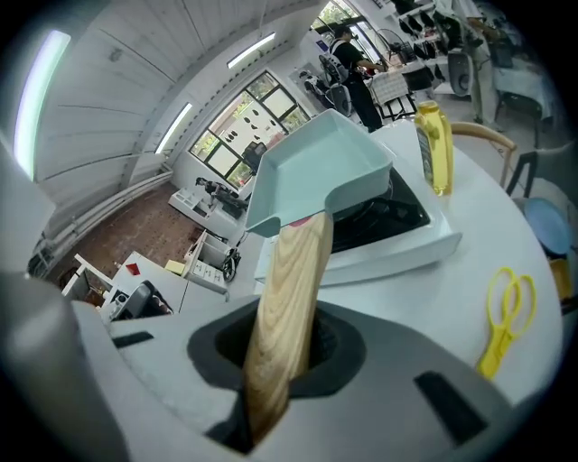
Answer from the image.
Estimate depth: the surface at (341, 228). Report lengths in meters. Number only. 0.19
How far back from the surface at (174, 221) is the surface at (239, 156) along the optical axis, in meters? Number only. 1.01
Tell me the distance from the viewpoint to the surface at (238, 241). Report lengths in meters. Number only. 3.24
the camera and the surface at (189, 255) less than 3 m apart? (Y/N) Y
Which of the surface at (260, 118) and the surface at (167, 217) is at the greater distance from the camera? surface at (260, 118)
